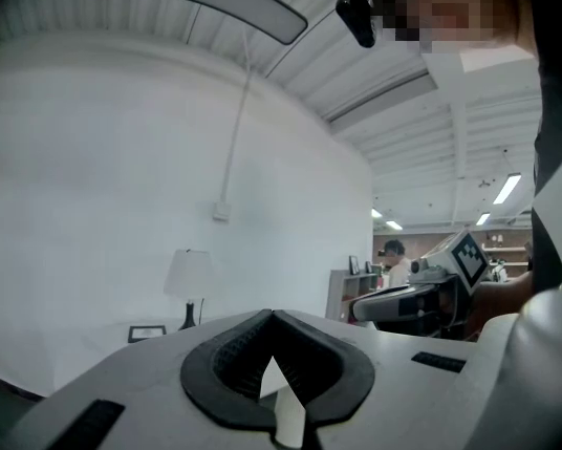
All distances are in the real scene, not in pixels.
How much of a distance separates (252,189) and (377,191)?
9.928ft

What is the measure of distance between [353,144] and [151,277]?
240.4 cm

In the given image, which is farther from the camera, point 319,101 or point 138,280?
point 319,101

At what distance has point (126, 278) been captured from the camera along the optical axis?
0.52 metres

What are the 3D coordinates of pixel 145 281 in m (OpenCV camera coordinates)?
(-0.641, 0.265, 0.574)

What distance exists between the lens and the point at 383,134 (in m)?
1.61

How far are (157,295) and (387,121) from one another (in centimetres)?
242.5

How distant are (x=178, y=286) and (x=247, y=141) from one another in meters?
0.94

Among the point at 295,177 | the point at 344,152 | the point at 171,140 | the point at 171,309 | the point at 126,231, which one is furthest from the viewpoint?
the point at 344,152

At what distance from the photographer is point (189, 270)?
528 millimetres

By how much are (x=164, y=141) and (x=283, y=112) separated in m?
0.97

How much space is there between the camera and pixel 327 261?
4.488 feet

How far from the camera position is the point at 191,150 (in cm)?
75.3

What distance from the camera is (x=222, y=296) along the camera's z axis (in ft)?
2.62

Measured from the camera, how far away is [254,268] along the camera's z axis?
935mm

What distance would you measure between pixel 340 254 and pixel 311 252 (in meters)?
0.42

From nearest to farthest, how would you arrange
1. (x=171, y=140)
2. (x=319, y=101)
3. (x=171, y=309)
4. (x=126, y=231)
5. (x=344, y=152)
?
(x=126, y=231), (x=171, y=309), (x=171, y=140), (x=319, y=101), (x=344, y=152)

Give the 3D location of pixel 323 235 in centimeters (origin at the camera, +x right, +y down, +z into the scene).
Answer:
(36.8, 8.9, 135.4)

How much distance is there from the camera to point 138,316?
0.53 m

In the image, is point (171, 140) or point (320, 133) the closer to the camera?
point (171, 140)

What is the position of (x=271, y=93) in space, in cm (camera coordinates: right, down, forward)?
(-6.6, -111.2, 113.5)

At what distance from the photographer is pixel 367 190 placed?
6.626 ft
